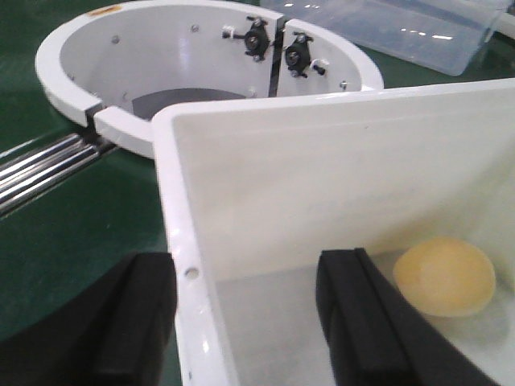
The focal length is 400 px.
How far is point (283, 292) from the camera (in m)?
0.41
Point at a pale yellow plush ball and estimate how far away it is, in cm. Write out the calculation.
Pixel: (444, 275)
Opposite edges: (444, 237), (444, 316)
Size in the image = 316 − 237 = 79 px
Actual size ≈ 8.1 cm
Depth = focal length × actual size / size in the image = 400 × 8.1 / 79 = 41.0 cm
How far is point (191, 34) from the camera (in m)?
1.00
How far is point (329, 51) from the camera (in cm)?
86.1
